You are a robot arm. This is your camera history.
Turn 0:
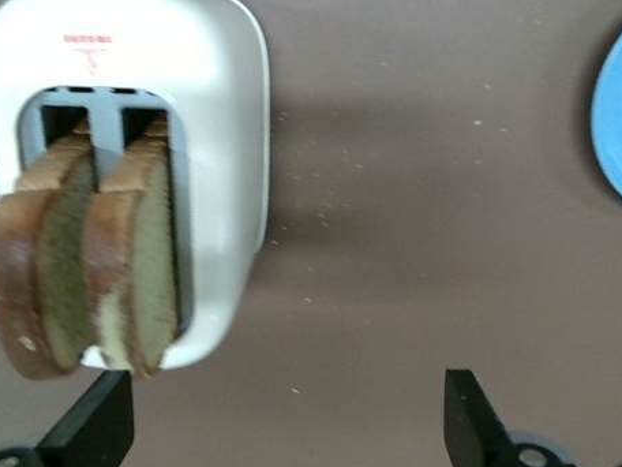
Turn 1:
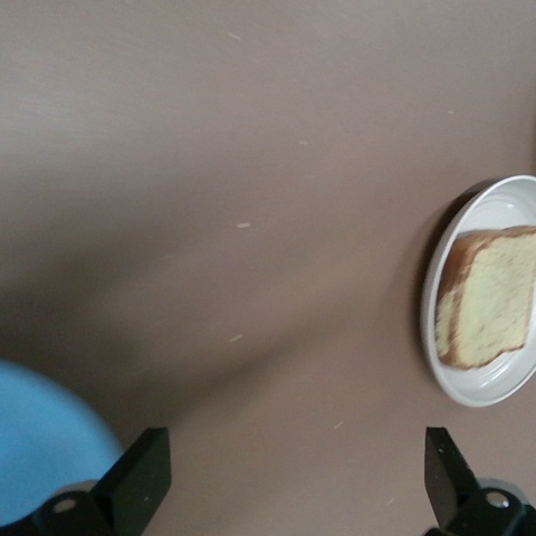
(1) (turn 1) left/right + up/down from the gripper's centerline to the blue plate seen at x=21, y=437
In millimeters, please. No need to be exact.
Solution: left 126 mm, down 14 mm
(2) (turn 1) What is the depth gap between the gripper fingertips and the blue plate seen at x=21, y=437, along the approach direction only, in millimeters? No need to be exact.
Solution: 27 mm
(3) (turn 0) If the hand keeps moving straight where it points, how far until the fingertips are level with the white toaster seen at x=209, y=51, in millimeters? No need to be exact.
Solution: 106 mm
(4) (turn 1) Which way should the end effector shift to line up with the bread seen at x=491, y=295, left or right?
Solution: right
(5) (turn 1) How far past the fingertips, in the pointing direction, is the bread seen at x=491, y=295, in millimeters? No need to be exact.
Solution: 181 mm
